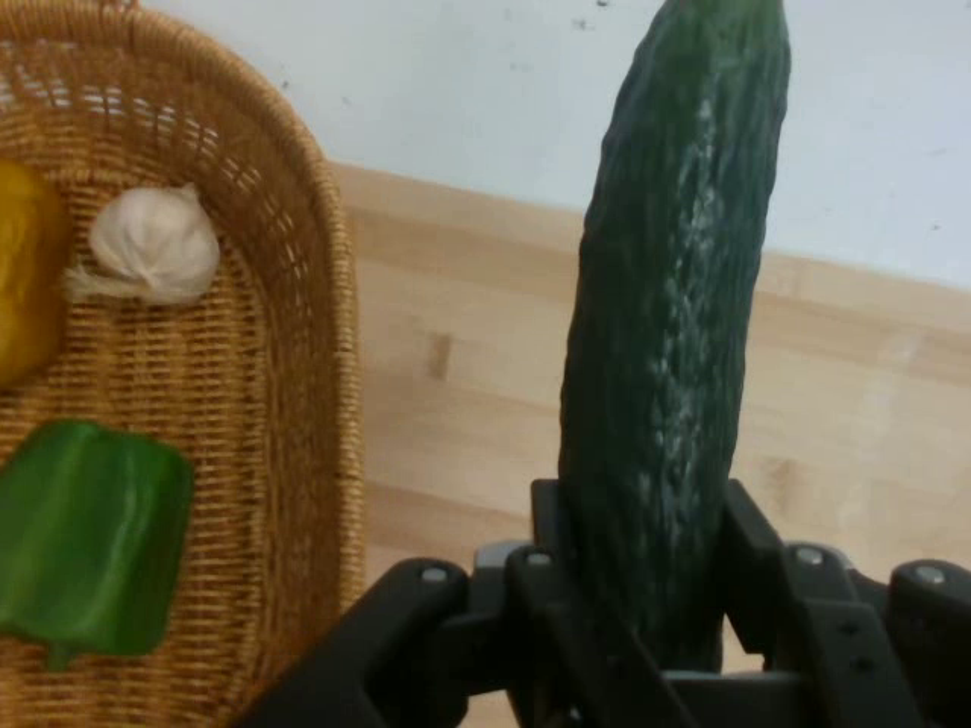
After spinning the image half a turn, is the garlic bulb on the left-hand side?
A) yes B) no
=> B
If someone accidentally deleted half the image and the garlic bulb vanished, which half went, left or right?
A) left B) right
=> A
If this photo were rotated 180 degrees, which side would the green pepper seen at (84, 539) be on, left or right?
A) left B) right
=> B
